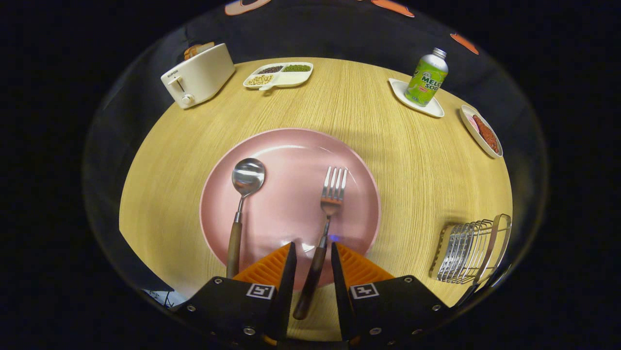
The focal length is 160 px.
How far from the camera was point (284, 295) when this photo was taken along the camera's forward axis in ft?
0.219

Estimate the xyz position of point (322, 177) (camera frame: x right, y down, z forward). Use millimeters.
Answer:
(10, -6, 200)

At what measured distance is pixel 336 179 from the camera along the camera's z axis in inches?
7.68

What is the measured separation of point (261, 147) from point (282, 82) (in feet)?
0.677

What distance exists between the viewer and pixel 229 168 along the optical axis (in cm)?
18.8

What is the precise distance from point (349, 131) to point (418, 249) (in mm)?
225

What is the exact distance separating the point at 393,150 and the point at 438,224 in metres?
0.148

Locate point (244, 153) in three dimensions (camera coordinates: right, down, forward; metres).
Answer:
(-0.092, -0.042, 0.194)

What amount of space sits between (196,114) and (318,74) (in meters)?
0.328

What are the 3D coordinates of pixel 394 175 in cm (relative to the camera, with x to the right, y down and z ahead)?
(11.4, -1.0, 20.6)

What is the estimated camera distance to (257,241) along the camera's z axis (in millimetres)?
169

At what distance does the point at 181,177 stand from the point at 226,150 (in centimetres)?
10.4

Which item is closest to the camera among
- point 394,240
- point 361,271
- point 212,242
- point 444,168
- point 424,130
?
point 361,271

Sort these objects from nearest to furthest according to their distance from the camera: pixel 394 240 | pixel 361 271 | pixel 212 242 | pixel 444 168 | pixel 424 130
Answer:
pixel 361 271 → pixel 212 242 → pixel 394 240 → pixel 444 168 → pixel 424 130

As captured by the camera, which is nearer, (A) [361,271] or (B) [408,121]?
(A) [361,271]

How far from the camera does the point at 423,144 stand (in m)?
0.230

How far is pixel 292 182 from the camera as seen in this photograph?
0.199 metres

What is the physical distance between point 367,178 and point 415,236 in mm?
115

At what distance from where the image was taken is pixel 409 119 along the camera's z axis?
25.5cm

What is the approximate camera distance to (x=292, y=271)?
0.103 m

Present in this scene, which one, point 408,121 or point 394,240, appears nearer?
point 394,240

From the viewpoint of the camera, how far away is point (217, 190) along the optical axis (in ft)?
0.584

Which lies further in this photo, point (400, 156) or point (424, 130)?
point (424, 130)
